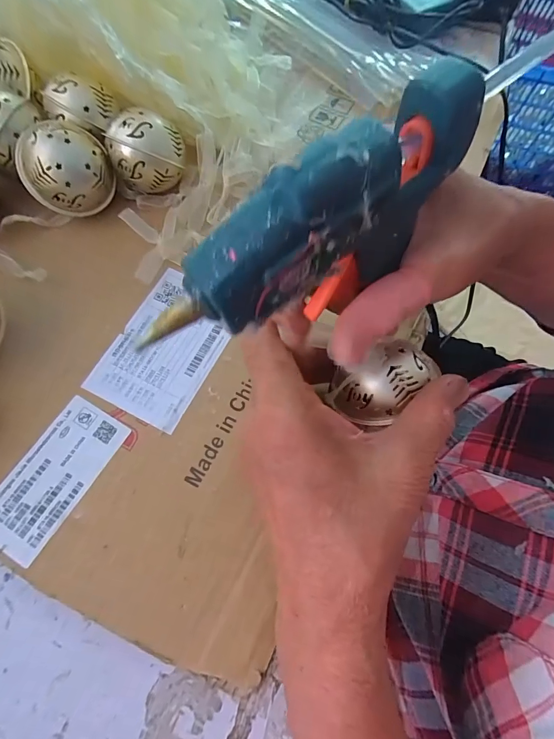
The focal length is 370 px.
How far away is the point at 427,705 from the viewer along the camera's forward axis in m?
0.232

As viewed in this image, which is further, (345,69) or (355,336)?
(345,69)

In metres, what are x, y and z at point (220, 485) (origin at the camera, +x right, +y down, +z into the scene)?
(-0.034, 0.070, 0.222)

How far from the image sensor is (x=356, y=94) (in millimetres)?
344

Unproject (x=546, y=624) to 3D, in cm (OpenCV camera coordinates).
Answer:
(13.0, 12.4, 17.9)

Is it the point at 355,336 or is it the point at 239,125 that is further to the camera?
the point at 239,125

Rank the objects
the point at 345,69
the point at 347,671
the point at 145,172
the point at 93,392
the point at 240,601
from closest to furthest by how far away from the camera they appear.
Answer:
the point at 347,671 < the point at 240,601 < the point at 93,392 < the point at 145,172 < the point at 345,69

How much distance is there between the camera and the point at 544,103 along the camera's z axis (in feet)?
3.478

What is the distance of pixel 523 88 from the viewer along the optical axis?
1.058 m

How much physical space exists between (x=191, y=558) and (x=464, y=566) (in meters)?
0.166

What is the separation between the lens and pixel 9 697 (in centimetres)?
18.6

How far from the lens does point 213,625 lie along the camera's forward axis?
0.645 feet

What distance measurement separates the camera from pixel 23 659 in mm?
191

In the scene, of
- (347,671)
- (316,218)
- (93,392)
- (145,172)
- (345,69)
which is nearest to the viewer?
(316,218)

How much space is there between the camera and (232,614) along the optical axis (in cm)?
19.7

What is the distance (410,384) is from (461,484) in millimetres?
107

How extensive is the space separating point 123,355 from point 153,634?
16.3cm

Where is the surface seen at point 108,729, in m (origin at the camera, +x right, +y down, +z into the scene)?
(-0.084, 0.179, 0.183)

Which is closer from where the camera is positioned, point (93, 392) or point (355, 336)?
point (355, 336)

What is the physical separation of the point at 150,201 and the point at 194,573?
26.5 cm

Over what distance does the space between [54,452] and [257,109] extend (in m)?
0.293

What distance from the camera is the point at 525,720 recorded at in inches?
6.26

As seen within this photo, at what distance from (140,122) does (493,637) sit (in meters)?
0.376
